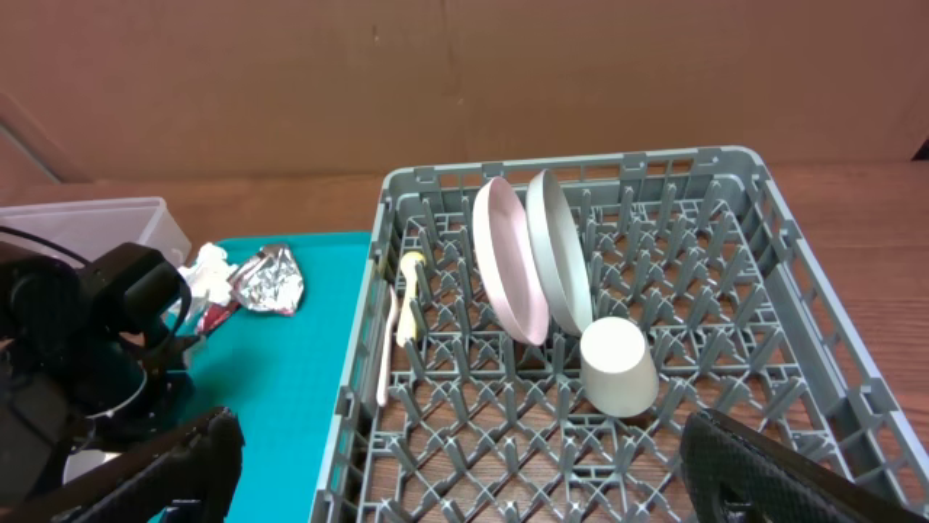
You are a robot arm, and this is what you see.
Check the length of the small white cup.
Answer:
10.0 cm
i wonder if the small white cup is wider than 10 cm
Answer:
No
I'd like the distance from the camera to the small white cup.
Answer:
41.5 cm
